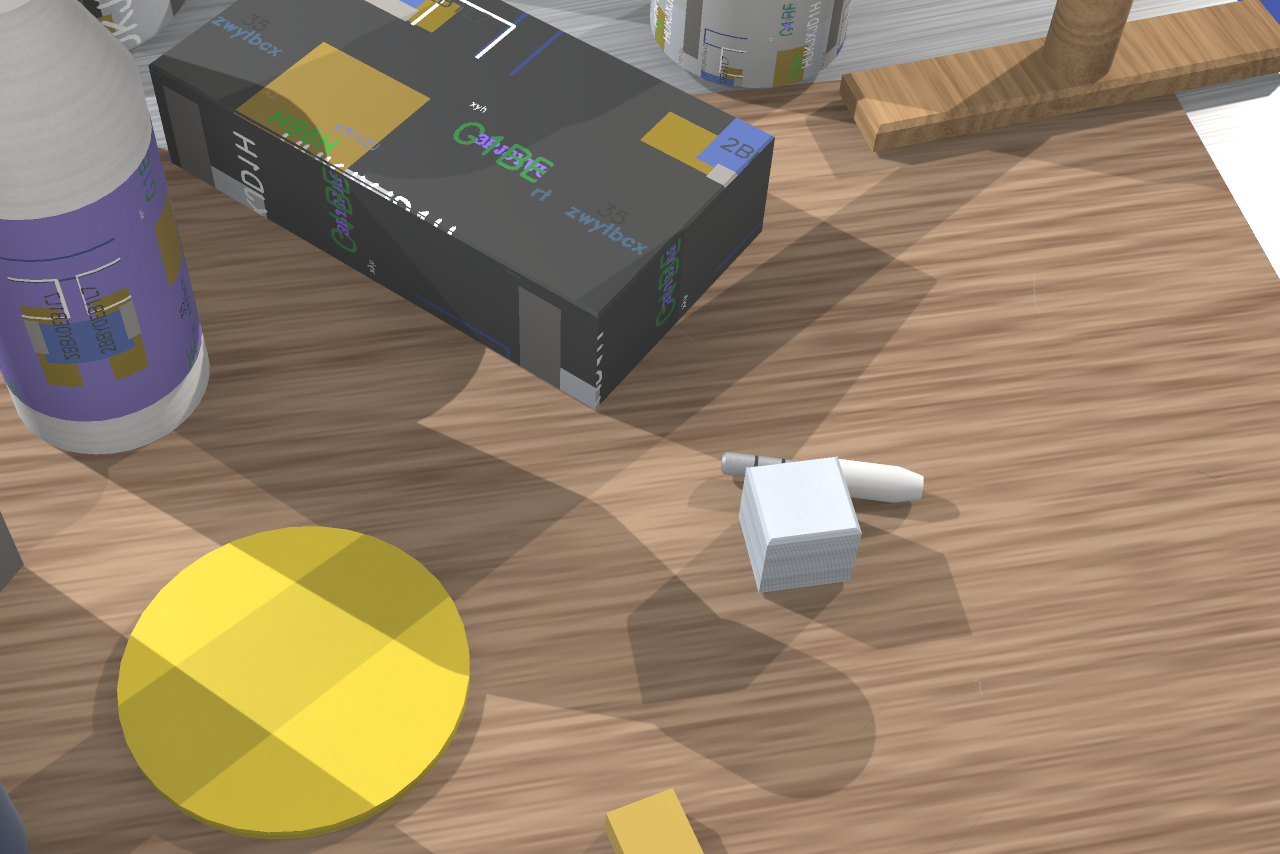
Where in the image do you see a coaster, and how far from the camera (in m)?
(294, 682), 0.433 m

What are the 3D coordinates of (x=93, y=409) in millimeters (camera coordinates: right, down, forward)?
(-148, -5, 463)

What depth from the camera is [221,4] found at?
1.970ft

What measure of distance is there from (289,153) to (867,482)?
19.4cm

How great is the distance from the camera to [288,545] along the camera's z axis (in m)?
0.46

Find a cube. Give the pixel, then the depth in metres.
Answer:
(799,524), 0.443 metres

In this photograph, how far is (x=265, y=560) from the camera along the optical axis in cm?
45.5

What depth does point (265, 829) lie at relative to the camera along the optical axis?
1.340 feet

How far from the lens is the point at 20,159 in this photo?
0.39m

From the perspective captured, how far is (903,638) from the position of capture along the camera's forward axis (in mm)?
453

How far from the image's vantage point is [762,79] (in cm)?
57.2

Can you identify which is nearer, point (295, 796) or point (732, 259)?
point (295, 796)

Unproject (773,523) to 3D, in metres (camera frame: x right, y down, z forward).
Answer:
(0.035, 0.025, 0.443)

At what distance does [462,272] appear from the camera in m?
0.49

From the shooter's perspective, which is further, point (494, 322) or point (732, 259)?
point (732, 259)

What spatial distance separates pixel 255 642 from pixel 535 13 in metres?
0.27

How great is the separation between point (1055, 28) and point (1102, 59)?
0.02 m
